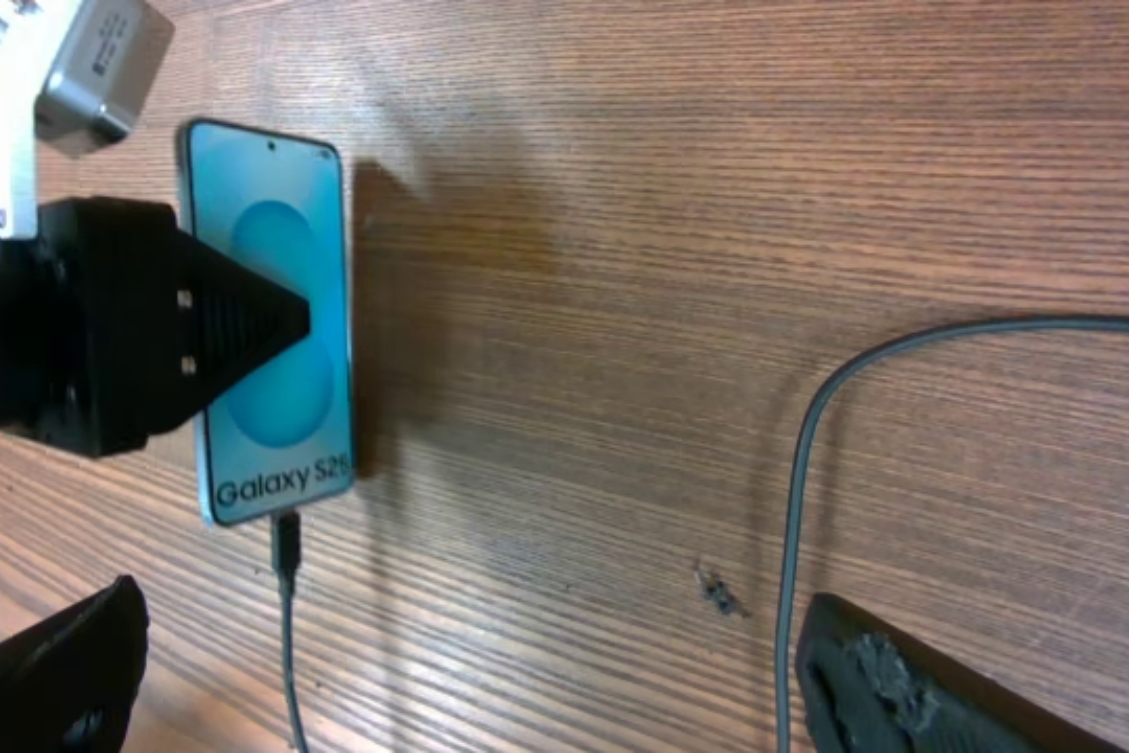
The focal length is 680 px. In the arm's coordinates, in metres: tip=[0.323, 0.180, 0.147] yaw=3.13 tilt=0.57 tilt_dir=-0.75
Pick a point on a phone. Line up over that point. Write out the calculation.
Phone: at (260, 178)
Where the gripper would land: (668, 452)
Offset right in the image ≈ -0.141 m
Offset up in the image ≈ 0.097 m
Image right, in the arm's axes = (cos(yaw), sin(yaw)) = (cos(3.13), sin(3.13)) = (-1.000, 0.012)
Image up, in the arm's axes = (-sin(yaw), cos(yaw)) = (-0.012, -1.000)
Move = offset right * image right + offset up * image up = -0.141 * (-1.000, 0.012) + 0.097 * (-0.012, -1.000) = (0.140, -0.099) m
Target = tip + move = (0.323, 0.180) + (0.140, -0.099) = (0.463, 0.081) m
Length of the move = sqrt(0.140^2 + (-0.099)^2) = 0.171 m
Lined up to begin with (within 0.02 m)? 0.171 >= 0.02, so no
